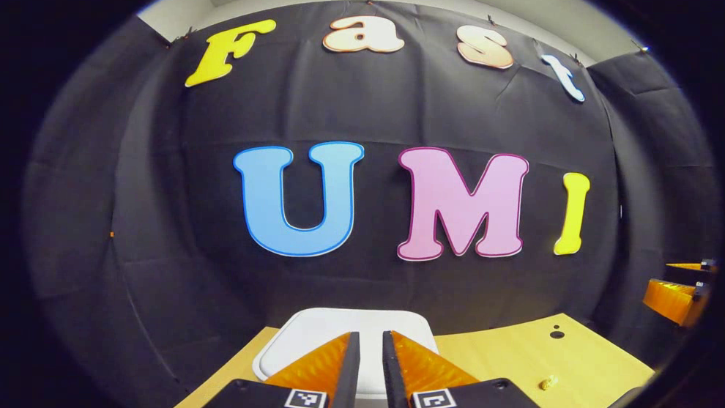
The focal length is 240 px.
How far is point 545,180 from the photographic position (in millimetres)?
518

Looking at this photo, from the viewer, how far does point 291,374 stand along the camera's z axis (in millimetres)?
76

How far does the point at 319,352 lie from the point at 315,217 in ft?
1.493

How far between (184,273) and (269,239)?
0.334m

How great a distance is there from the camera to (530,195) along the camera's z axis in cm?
52.5

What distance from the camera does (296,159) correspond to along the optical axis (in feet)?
1.772

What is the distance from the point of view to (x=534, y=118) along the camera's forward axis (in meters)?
0.512

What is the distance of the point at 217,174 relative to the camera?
21.05 inches

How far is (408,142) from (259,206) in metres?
0.401

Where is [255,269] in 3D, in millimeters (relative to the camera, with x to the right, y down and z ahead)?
(-292, 197, 565)

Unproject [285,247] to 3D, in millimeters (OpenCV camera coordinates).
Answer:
(-194, 121, 550)

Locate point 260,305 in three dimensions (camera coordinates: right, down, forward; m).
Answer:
(-0.307, 0.333, 0.582)

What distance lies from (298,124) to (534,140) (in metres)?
0.649

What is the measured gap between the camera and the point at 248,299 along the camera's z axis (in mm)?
577

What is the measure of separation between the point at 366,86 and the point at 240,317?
83.7cm

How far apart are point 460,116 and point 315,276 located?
60.3 centimetres

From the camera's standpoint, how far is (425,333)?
0.269 m

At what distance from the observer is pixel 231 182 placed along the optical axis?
53.6 centimetres
